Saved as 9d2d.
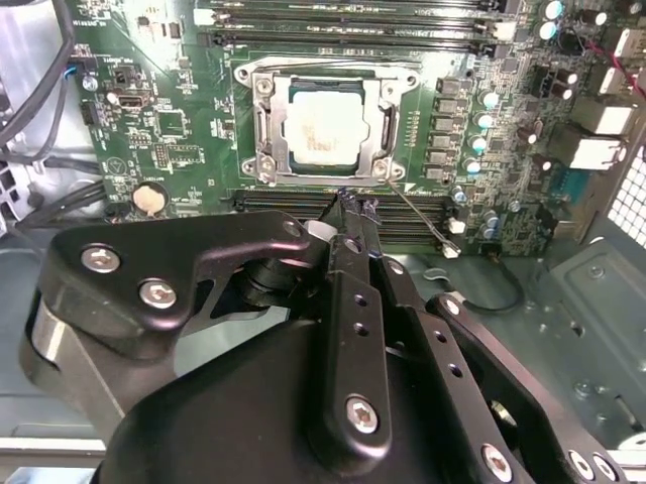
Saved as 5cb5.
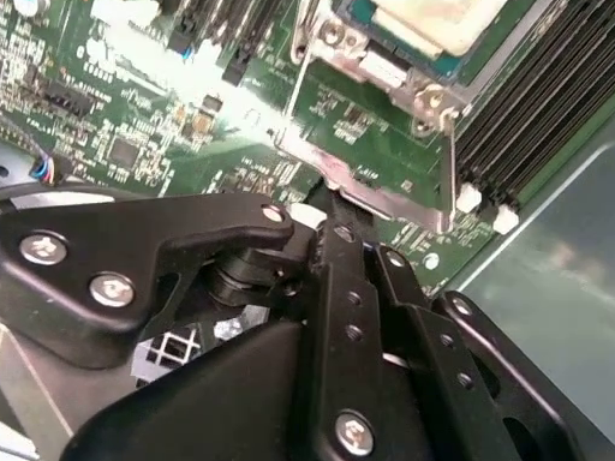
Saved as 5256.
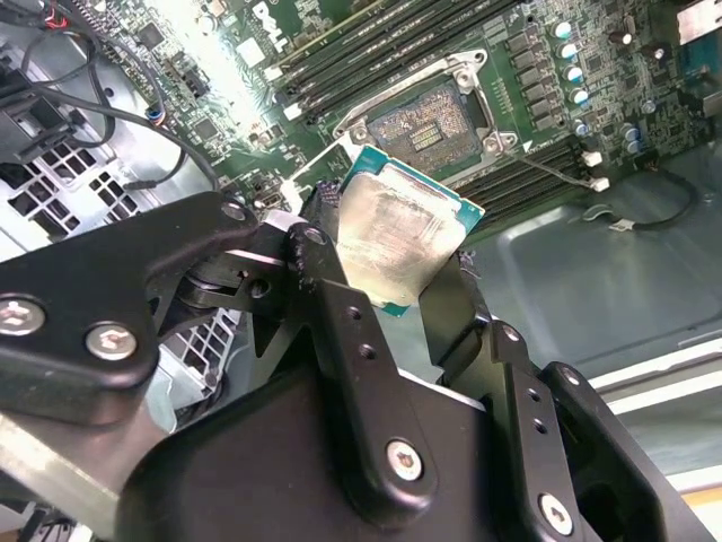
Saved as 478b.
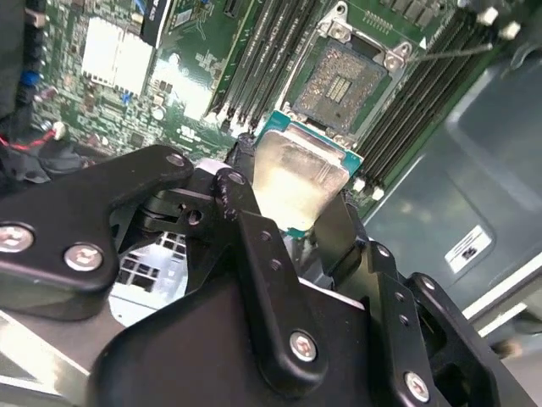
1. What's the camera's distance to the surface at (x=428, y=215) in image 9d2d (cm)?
I'd estimate 26.8 centimeters.
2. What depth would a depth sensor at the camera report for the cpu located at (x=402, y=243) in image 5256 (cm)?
14.7 centimeters or so.
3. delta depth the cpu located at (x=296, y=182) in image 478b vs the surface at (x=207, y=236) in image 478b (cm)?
My estimate is 3.7 centimeters.
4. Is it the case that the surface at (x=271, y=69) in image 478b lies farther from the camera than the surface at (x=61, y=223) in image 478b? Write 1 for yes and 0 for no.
1
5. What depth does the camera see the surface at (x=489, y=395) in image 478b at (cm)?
The camera is 7.9 centimeters from the surface at (x=489, y=395) in image 478b.
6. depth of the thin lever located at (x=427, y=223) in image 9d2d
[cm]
26.9 centimeters or so.
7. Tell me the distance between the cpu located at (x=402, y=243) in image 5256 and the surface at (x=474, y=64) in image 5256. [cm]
Around 16.7 centimeters.
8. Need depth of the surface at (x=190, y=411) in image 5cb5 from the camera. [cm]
Looks like 6.2 centimeters.
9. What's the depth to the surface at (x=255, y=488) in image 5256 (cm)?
Around 5.6 centimeters.
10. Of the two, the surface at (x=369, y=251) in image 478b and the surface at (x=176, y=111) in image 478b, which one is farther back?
The surface at (x=176, y=111) in image 478b is the farther one.
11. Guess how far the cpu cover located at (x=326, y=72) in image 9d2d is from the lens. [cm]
Its depth is about 21.8 centimeters.
